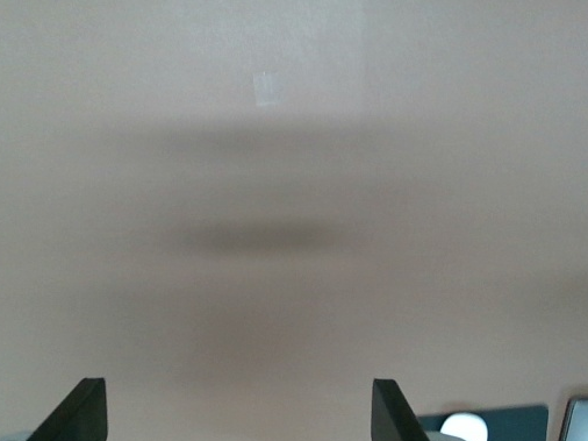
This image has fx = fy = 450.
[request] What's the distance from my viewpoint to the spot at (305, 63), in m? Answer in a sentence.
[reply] The spot at (305, 63) is at a depth of 0.430 m.
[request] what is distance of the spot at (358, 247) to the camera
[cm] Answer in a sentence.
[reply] The spot at (358, 247) appears at a camera distance of 49.4 cm.
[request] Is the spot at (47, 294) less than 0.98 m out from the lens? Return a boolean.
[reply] true
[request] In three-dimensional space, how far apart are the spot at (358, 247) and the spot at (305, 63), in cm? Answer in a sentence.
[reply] Between the spot at (358, 247) and the spot at (305, 63), the distance is 19.9 cm.
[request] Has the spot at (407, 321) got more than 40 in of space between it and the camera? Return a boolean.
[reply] false
